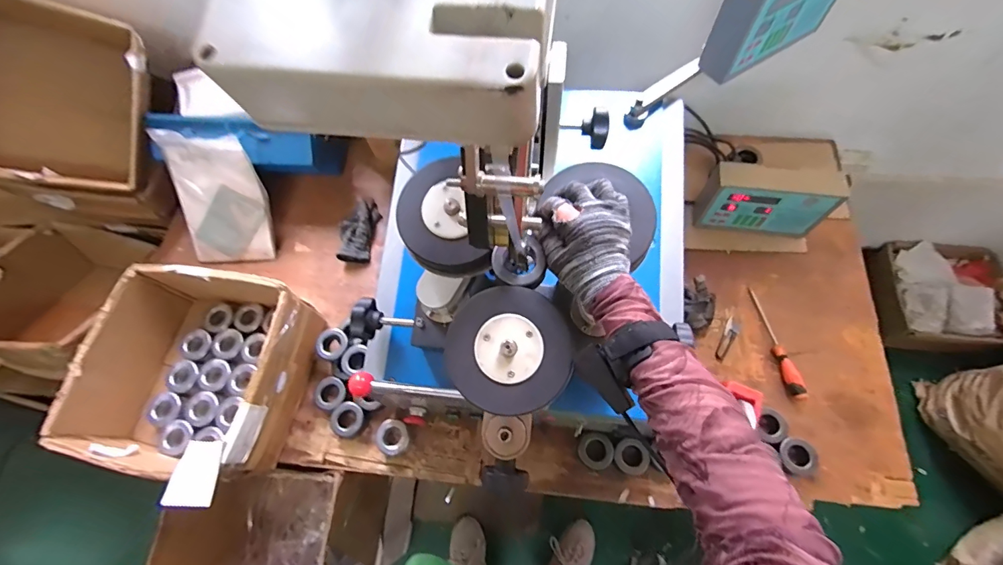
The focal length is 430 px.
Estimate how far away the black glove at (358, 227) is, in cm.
98.1
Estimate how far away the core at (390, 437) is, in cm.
80.5
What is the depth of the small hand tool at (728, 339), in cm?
85.8
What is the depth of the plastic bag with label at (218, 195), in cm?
92.8
